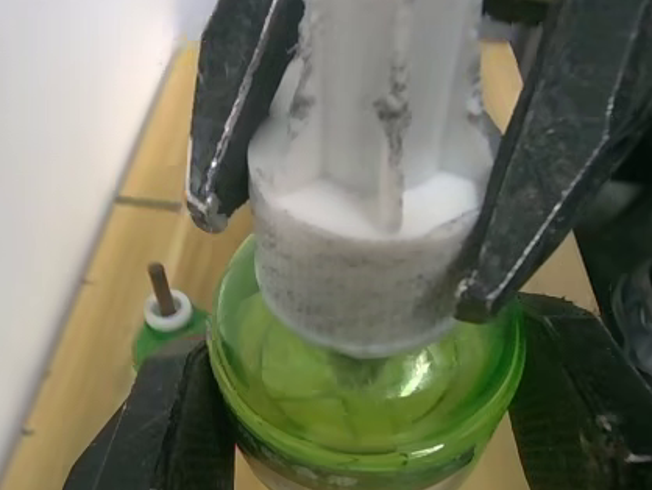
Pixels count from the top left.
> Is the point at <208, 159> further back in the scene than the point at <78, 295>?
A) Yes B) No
B
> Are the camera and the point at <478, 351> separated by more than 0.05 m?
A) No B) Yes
B
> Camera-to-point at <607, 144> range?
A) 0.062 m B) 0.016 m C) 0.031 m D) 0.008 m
A
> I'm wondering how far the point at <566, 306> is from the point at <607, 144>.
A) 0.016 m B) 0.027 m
B
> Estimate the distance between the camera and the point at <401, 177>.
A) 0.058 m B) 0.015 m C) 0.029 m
A
